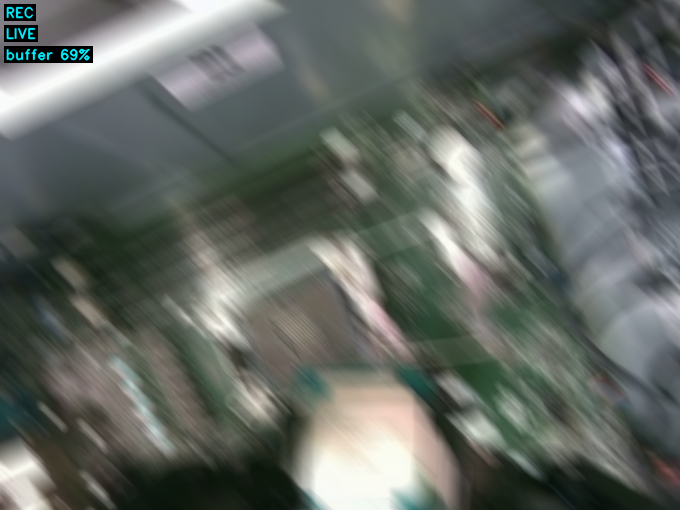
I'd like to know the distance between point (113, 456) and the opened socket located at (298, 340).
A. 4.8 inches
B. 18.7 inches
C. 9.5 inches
A.

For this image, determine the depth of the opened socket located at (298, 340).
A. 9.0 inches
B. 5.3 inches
A.

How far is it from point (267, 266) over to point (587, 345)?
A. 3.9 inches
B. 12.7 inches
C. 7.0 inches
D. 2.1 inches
C.

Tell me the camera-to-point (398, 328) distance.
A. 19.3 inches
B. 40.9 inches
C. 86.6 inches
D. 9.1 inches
D.

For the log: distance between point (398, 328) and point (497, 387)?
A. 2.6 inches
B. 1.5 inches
A.

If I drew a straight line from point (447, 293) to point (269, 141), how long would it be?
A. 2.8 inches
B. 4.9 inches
B.

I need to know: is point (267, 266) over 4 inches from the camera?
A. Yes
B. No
A.

